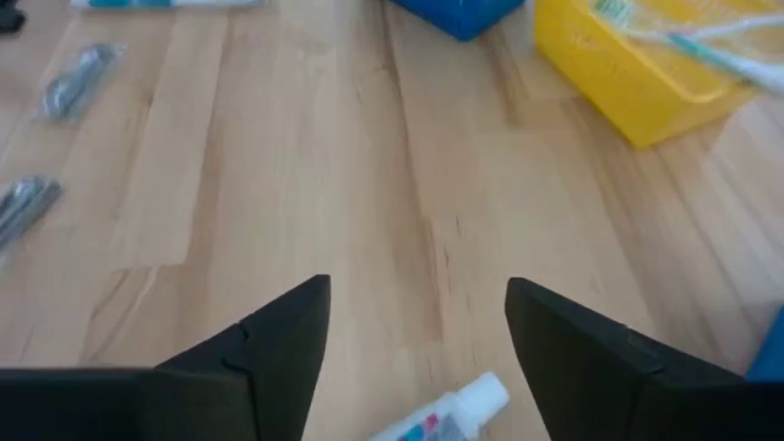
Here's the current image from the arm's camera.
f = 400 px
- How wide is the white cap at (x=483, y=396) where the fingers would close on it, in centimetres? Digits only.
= 2.0
